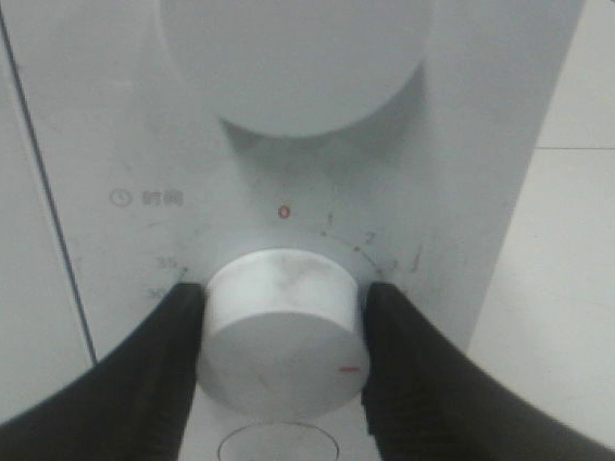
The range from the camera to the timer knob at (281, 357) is 10.8 cm.
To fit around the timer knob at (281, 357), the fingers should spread 3.2 cm.
